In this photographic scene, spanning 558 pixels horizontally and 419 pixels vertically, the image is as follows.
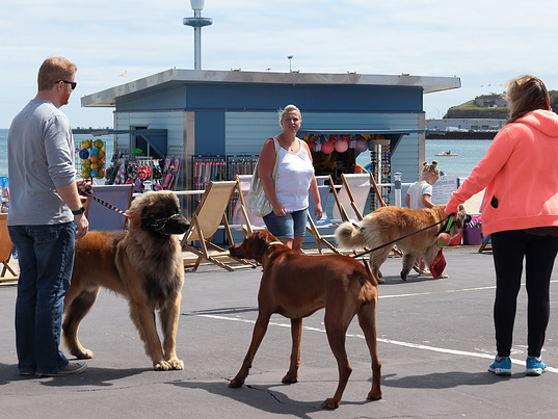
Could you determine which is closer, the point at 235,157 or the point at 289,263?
the point at 289,263

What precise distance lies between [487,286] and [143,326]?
19.0 feet

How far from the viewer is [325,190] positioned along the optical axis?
1479cm

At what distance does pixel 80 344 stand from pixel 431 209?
6.08 m

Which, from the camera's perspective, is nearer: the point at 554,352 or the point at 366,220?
the point at 554,352

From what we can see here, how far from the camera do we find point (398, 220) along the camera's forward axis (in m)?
11.0

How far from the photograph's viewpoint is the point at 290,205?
323 inches

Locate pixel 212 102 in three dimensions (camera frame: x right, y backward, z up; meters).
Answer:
(-1.40, -18.04, 2.26)

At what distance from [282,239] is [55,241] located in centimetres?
277

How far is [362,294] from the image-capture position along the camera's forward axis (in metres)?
5.07

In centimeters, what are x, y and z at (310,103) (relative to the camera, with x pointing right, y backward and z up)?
(69, -1897, 235)

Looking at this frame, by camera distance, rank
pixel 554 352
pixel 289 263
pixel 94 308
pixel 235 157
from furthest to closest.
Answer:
pixel 235 157, pixel 94 308, pixel 554 352, pixel 289 263

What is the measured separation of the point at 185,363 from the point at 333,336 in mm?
1701

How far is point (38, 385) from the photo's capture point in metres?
5.62

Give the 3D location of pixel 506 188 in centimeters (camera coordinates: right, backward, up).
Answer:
(153, -575, 14)

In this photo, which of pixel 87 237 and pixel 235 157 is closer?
pixel 87 237

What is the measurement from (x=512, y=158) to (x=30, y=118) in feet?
10.6

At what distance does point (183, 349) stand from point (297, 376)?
4.67 feet

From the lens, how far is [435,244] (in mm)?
11274

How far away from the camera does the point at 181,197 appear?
58.8 feet

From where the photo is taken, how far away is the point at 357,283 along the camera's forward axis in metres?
5.07

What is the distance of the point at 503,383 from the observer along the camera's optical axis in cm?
567

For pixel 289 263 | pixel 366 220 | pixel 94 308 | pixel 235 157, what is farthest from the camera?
pixel 235 157
